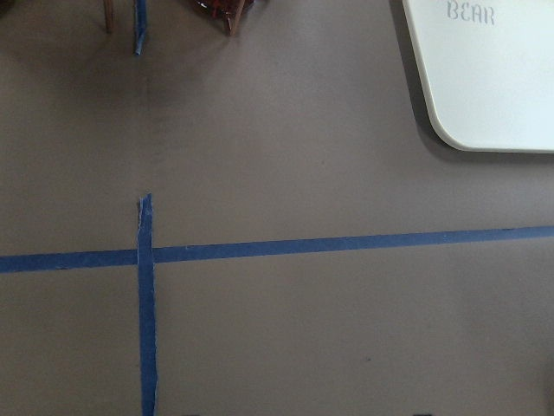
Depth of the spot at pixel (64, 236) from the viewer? About 24.6 centimetres.
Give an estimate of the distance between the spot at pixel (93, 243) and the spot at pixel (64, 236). About 1.7 centimetres.
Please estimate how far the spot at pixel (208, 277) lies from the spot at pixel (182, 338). About 4.1 centimetres.
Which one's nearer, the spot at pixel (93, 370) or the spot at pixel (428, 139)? The spot at pixel (93, 370).
